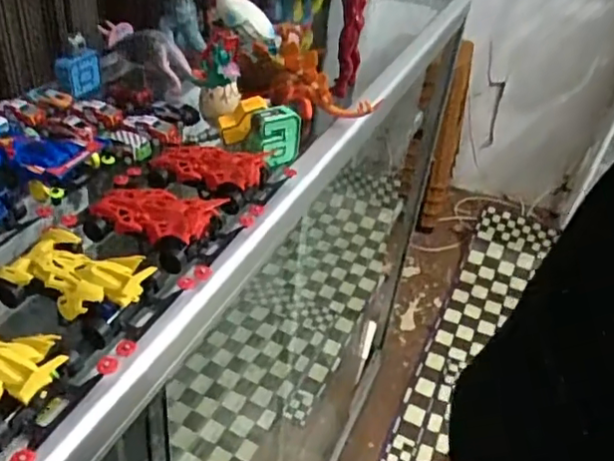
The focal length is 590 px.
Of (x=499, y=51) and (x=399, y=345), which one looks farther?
(x=499, y=51)

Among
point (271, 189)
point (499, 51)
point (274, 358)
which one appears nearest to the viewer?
point (271, 189)

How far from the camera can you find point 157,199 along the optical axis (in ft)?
1.66

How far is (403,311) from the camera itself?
6.810 ft

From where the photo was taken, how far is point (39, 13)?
0.99 meters

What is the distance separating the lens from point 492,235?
7.584 feet

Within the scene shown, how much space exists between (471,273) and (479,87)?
2.476ft

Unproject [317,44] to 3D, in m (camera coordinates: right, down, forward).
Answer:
(0.023, -0.427, 1.353)

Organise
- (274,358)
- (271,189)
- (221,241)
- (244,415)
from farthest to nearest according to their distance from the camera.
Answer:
(274,358)
(244,415)
(271,189)
(221,241)

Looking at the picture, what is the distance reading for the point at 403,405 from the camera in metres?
1.75

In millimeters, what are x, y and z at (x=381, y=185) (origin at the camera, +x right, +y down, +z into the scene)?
(305, -191, 2509)

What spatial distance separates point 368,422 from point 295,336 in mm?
354

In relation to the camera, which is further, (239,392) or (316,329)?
(316,329)

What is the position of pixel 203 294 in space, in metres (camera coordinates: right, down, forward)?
(-0.082, 0.051, 0.465)

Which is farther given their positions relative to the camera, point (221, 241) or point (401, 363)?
point (401, 363)

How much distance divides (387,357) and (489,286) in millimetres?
598

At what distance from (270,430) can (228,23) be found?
113.4cm

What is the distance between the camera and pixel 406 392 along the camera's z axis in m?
1.78

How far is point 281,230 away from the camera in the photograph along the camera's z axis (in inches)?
22.07

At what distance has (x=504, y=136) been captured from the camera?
260.5 centimetres

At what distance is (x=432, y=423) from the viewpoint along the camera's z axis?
1.74 m

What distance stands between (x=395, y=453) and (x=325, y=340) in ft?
1.38

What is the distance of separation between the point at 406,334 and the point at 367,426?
38.4cm
